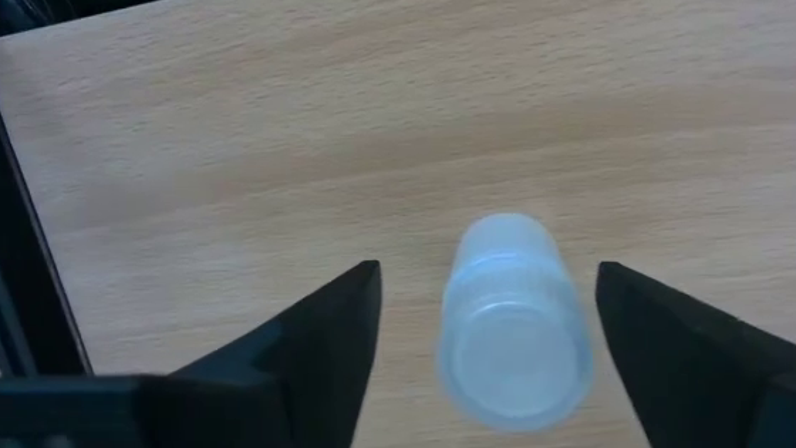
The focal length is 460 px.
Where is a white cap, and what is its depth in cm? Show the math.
Location: (516, 357)
Edges: (442, 322), (584, 322)
Size in pixels = 584 - 442 = 142 px
True size ~ 2.8 cm
Depth = focal length * true size / size in pixels = 460 * 2.8 / 142 = 9.1 cm
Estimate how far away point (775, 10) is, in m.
0.126
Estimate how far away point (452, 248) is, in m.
0.149
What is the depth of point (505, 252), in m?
0.109
